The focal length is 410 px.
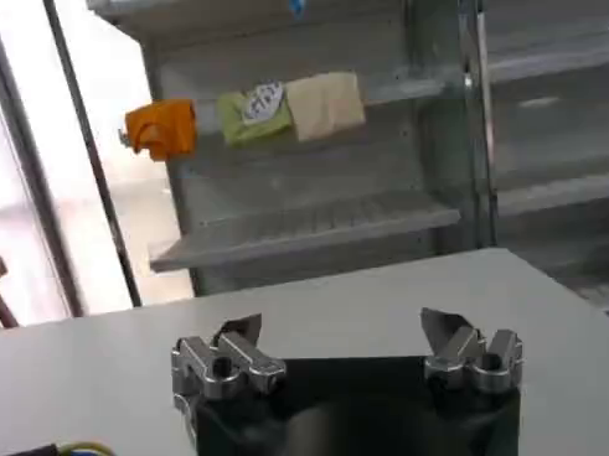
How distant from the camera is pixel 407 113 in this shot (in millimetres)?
1435

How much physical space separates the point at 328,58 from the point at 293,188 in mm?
470

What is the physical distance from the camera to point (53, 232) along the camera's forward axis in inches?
73.62

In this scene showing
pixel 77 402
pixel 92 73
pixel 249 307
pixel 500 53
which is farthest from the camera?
pixel 92 73

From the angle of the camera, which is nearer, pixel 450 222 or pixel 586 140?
pixel 450 222

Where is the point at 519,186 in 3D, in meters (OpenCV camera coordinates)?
(0.686, -0.133, 1.264)

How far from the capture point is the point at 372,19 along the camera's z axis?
1.40 meters

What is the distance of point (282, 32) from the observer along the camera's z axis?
56.22 inches

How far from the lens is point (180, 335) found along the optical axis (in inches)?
21.27

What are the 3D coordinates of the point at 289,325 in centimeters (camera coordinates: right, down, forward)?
(-1.7, 12.0, 50.6)

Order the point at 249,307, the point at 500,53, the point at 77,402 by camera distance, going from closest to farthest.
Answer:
the point at 77,402, the point at 249,307, the point at 500,53

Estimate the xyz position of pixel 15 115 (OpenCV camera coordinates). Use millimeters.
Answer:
(-1189, -462, 1779)

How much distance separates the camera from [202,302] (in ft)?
2.10

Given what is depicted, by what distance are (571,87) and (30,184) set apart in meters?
2.17

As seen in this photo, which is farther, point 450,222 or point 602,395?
point 450,222

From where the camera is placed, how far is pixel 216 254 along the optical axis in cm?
118.3

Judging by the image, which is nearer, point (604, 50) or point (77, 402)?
point (77, 402)

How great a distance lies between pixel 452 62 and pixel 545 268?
894mm

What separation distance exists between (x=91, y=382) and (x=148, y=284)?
1.49 metres

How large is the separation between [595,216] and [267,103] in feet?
4.09

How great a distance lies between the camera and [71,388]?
45.9cm

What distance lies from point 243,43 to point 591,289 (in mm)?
1428

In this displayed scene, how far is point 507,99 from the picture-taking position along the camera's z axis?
4.607 feet
